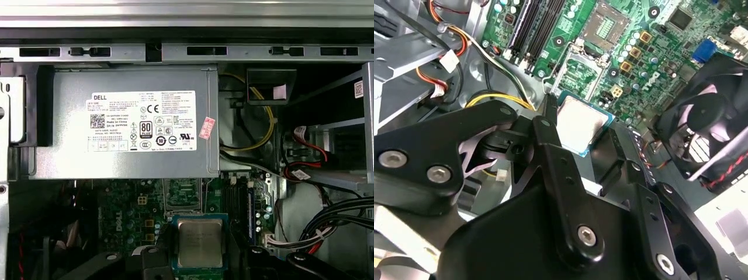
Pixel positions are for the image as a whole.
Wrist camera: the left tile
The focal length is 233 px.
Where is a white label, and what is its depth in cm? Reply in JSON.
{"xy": [129, 119], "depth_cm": 16.3}
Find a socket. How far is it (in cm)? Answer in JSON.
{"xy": [182, 192], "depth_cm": 30.2}
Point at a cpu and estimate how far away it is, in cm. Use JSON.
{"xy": [200, 242], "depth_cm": 15.1}
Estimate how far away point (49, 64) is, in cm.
15.4
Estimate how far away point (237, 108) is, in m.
0.32
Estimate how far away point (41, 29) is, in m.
0.15
